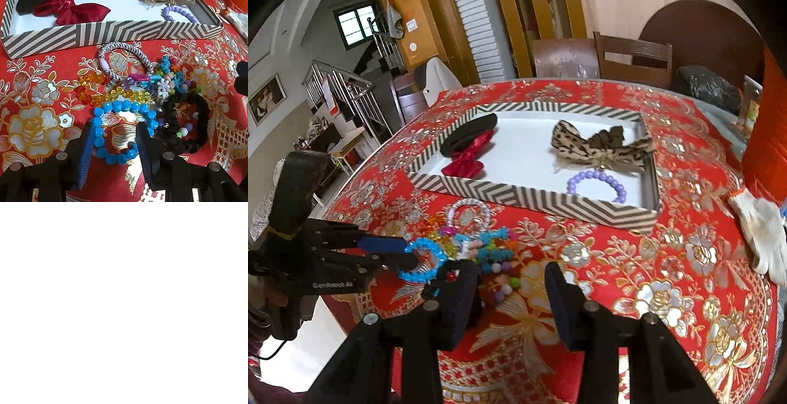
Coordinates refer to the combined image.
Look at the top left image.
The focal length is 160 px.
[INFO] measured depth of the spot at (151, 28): 171 millimetres
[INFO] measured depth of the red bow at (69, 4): 159 millimetres
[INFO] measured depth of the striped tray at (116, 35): 163 millimetres
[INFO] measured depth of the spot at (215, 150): 164 millimetres
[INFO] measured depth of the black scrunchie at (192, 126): 156 millimetres
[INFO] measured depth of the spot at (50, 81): 144 millimetres
